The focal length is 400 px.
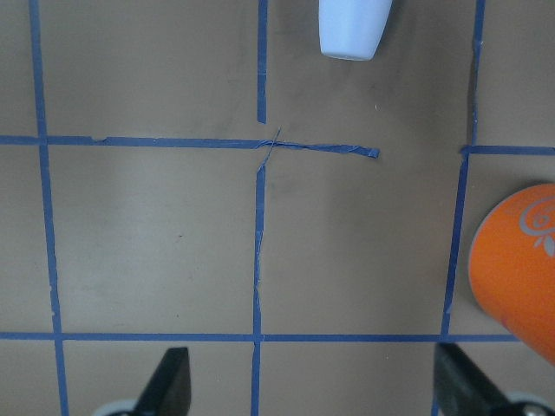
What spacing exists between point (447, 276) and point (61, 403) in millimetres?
506

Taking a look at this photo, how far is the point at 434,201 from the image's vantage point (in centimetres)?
47.5

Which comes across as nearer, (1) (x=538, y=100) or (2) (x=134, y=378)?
(1) (x=538, y=100)

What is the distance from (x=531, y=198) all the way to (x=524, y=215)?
0.028 m

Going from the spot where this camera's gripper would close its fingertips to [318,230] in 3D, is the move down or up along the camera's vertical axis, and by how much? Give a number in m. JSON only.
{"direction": "up", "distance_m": 0.032}

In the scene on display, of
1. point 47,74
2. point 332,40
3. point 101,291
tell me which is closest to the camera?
point 332,40

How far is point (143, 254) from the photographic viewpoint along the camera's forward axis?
0.474 meters

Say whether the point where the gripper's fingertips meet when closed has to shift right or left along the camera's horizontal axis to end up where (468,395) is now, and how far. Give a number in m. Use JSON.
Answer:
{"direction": "right", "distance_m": 0.044}

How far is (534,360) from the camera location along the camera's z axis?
0.514 metres

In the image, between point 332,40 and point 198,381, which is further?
point 198,381

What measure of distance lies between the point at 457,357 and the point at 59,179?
17.90 inches

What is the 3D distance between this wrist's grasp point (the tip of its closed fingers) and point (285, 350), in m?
0.359

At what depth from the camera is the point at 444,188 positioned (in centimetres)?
47.2

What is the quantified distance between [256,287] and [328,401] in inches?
7.05

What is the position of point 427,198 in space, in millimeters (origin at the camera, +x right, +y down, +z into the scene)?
(176, -13, 474)

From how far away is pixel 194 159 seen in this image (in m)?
0.457

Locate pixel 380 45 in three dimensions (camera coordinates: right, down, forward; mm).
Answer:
(112, -181, 444)

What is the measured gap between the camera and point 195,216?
46.8 centimetres

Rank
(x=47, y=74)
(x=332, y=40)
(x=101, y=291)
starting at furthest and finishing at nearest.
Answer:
(x=101, y=291) → (x=47, y=74) → (x=332, y=40)

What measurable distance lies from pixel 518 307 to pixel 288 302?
243 mm

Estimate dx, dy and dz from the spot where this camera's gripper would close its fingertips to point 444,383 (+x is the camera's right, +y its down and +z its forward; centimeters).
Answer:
(4.4, 0.1, -2.4)

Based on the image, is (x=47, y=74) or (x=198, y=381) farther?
(x=198, y=381)

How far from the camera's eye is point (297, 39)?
1.444 feet

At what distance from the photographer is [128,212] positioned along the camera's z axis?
465 millimetres

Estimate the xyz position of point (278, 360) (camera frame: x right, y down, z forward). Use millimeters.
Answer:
(0, 189, 502)

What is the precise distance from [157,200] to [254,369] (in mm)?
241

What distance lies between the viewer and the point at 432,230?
48.1 cm
